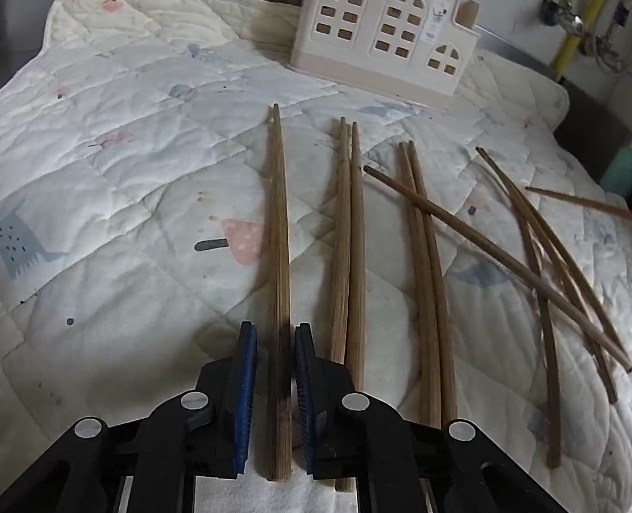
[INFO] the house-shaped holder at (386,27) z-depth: 28.5 cm.
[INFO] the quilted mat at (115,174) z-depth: 15.9 cm.
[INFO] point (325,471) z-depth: 6.5 cm.
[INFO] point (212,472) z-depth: 6.1 cm.
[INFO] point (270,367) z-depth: 11.8 cm.
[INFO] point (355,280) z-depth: 15.2 cm.
